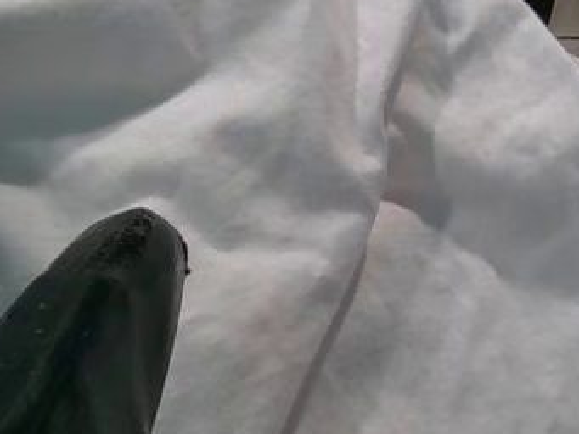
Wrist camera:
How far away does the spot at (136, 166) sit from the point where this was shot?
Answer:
About 151 mm.
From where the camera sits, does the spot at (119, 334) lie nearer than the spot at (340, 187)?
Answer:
Yes.
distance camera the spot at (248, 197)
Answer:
About 150 mm.
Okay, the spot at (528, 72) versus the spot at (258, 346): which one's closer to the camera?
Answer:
The spot at (258, 346).
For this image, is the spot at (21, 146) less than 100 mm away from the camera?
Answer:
No.
